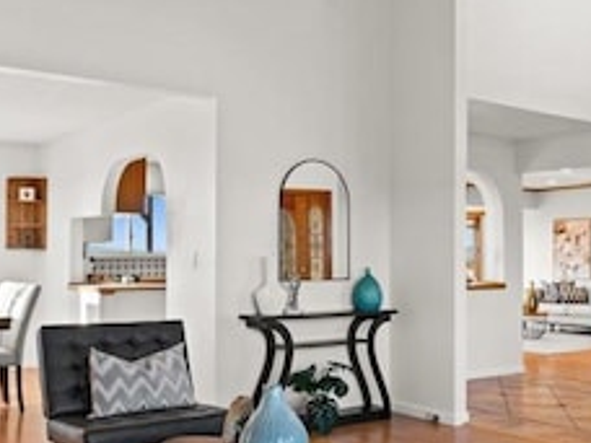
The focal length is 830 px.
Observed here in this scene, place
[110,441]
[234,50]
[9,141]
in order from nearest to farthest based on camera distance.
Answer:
[110,441] < [234,50] < [9,141]

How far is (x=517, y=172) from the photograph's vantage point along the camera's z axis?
26.9ft

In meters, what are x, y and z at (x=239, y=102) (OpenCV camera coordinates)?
(-0.35, -0.79, 5.61)

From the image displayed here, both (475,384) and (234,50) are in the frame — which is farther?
(475,384)

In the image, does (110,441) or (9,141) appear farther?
(9,141)

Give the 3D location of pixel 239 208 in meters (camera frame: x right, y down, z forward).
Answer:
(-0.35, -0.08, 5.61)

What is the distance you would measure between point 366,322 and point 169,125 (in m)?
2.06

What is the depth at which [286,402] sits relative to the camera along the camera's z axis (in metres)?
2.84

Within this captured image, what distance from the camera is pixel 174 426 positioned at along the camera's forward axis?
3.80m

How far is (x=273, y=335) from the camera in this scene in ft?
18.2

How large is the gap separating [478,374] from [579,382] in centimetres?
92

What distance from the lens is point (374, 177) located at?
20.2ft

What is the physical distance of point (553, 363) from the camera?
336 inches

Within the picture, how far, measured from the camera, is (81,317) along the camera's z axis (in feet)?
27.6

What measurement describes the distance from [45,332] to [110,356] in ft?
1.08

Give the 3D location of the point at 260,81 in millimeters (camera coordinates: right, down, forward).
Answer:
(-218, -943, 5689)

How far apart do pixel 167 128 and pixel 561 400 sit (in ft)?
12.1

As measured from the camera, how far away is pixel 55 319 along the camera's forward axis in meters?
8.75

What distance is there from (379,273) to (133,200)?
330 centimetres

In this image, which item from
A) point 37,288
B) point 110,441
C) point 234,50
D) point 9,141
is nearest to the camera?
point 110,441

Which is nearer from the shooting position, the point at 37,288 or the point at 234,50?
the point at 234,50

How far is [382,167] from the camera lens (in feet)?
20.3

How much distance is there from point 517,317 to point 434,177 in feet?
8.75
